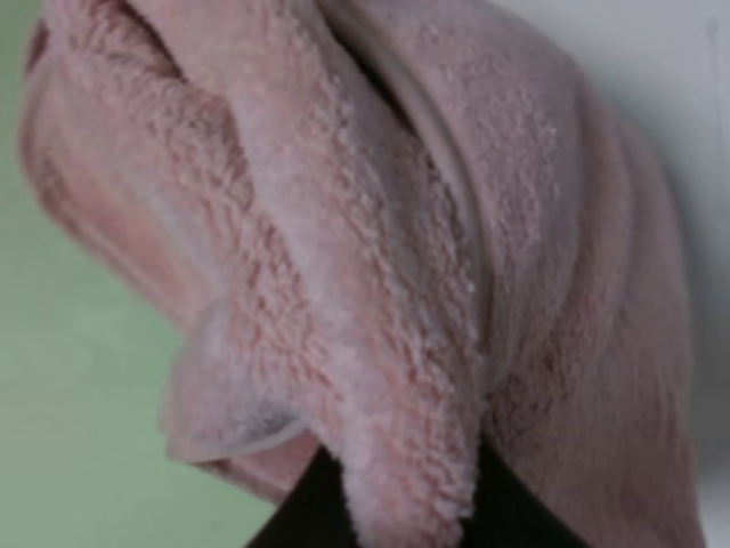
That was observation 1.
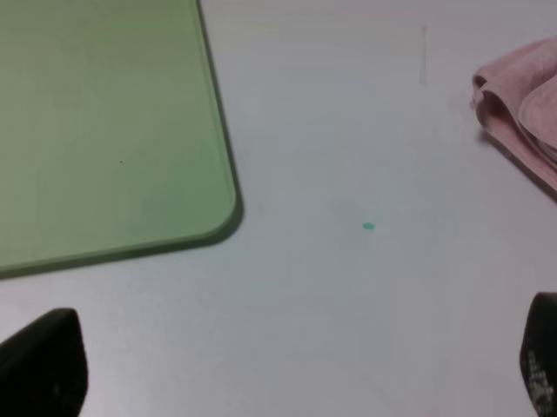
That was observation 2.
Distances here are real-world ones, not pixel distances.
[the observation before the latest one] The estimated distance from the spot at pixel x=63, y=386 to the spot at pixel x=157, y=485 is 0.063 m.
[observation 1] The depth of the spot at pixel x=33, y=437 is 0.324 m.
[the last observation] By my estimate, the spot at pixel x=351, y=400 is 0.345 m from the camera.
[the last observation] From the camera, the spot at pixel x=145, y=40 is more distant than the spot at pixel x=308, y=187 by 0.076 m.
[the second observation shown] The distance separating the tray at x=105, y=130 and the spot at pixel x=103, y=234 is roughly 0.100 m.
